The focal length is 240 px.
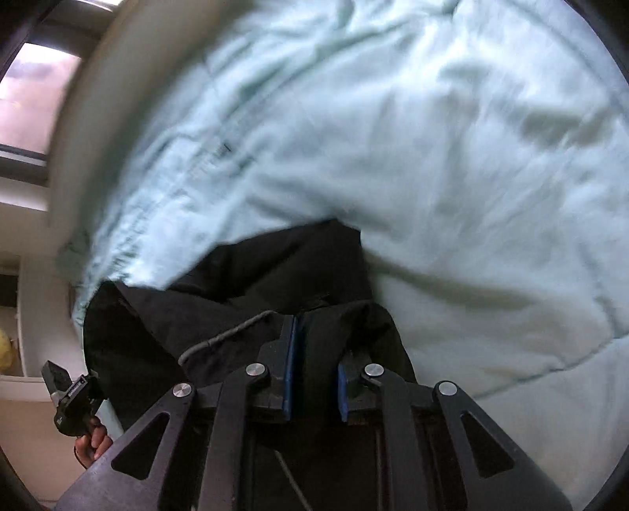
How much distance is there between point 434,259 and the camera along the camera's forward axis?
153mm

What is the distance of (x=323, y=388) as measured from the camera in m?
0.08

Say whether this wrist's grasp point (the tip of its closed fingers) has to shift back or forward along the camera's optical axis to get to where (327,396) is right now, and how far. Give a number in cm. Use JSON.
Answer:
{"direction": "back", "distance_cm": 4.8}

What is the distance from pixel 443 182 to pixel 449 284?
7.3 centimetres

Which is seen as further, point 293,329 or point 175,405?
point 293,329

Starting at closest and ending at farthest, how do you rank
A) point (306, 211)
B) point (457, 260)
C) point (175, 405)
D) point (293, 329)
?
1. point (175, 405)
2. point (293, 329)
3. point (457, 260)
4. point (306, 211)

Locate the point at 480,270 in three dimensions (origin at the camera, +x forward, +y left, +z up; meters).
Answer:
(0.133, -0.112, -0.006)

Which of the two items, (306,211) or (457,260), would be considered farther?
(306,211)

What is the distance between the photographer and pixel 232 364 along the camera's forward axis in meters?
0.14

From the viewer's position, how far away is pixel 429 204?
0.16 m

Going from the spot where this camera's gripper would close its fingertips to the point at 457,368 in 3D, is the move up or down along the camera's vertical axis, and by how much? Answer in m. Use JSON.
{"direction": "down", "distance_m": 0.039}

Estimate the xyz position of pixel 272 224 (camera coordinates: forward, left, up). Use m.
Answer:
(0.241, 0.041, 0.038)

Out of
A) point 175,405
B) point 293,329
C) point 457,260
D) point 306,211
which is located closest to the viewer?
point 175,405

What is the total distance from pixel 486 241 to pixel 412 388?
0.396 feet

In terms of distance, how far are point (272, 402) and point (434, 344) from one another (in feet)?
0.44

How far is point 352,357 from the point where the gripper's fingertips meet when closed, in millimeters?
46

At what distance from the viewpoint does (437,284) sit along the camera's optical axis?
0.15m

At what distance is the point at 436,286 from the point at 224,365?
15.1 centimetres

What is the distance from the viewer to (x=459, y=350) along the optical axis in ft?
0.46

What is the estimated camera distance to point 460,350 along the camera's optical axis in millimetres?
138

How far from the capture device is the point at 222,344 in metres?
0.14

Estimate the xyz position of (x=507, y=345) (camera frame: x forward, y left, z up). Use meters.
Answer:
(0.119, -0.136, -0.058)

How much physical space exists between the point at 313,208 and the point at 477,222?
14.2 cm

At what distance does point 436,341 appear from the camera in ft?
0.49

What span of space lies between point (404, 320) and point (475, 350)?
0.06 metres

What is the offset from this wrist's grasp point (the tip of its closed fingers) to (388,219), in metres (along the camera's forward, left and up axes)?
(0.049, -0.057, 0.069)
